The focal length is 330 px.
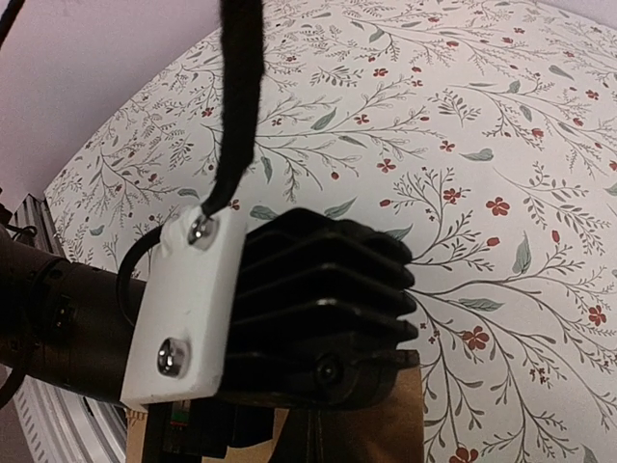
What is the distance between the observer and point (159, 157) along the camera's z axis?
0.352 meters

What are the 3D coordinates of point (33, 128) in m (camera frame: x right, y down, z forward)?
(-0.473, -0.172, 0.406)

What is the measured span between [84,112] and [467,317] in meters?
0.626

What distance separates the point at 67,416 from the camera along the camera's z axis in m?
0.210

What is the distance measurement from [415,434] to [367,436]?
33mm

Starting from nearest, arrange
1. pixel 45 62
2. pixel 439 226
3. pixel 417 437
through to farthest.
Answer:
1. pixel 417 437
2. pixel 439 226
3. pixel 45 62

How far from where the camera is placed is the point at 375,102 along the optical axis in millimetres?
296

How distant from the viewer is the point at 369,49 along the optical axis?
1.150 feet

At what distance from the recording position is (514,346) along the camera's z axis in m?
0.161

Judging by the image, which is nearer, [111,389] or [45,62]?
[111,389]

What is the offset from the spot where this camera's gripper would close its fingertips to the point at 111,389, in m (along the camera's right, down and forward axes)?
(-0.074, 0.006, 0.002)

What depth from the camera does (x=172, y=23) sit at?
19.88 inches

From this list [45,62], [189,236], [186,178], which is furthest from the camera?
[45,62]

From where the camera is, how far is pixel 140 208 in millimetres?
314

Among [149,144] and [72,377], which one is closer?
[72,377]

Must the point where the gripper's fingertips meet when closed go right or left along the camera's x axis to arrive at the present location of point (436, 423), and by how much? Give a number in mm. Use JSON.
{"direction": "right", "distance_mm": 70}

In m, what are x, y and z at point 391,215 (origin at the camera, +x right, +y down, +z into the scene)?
(0.059, -0.010, 0.230)

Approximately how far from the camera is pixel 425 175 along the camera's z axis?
23.9cm

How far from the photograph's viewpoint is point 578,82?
244 mm

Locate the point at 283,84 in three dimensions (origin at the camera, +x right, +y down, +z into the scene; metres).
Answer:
(-0.030, -0.167, 0.354)

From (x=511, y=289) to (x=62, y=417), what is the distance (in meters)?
0.383

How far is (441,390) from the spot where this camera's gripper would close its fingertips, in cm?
10.9

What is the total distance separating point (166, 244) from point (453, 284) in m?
0.174

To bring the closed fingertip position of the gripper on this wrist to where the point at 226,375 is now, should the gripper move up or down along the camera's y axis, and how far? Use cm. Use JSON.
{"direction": "up", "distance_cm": 2.8}

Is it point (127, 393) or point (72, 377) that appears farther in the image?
point (72, 377)

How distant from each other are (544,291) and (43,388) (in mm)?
440

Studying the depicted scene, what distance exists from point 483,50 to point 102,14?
0.582 metres
